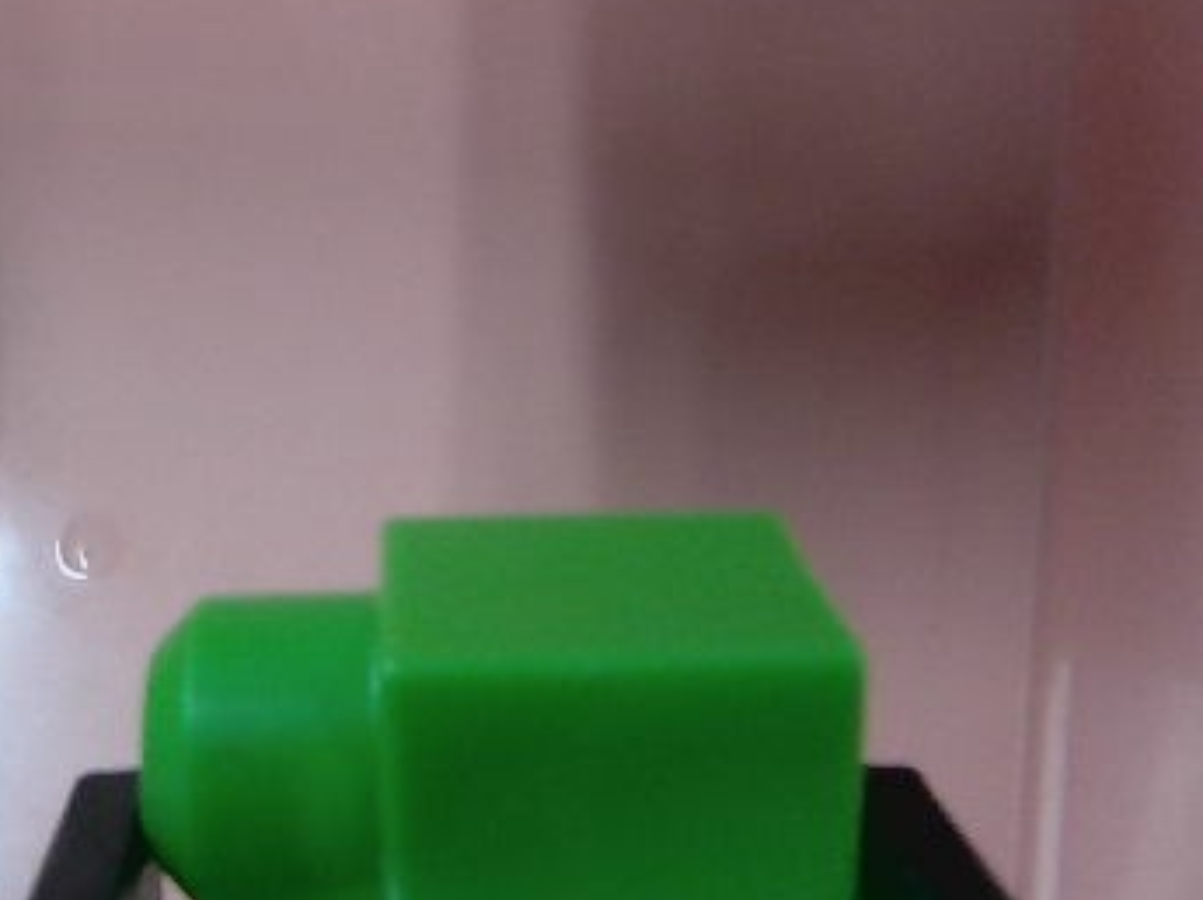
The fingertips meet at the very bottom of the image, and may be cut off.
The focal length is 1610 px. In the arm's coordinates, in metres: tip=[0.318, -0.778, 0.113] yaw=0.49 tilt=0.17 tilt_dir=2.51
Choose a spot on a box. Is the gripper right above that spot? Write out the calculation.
Box: at (169, 71)
Spot straight below the gripper: (496, 857)
Error right in the image ≈ -0.052 m
Error up in the image ≈ 0.097 m
Image right, in the arm's axes = (cos(yaw), sin(yaw)) = (cos(0.49), sin(0.49)) = (0.882, 0.471)
Image up, in the arm's axes = (-sin(yaw), cos(yaw)) = (-0.471, 0.882)
Move = error right × image right + error up × image up = -0.052 × (0.882, 0.471) + 0.097 × (-0.471, 0.882) = (-0.092, 0.061) m
Goal = tip + move = (0.318, -0.778) + (-0.092, 0.061) = (0.226, -0.717) m
Distance to move = √((-0.092)² + 0.061²) = 0.110 m
Lined up (within 0.02 m)? 0.110 ≥ 0.02, so no
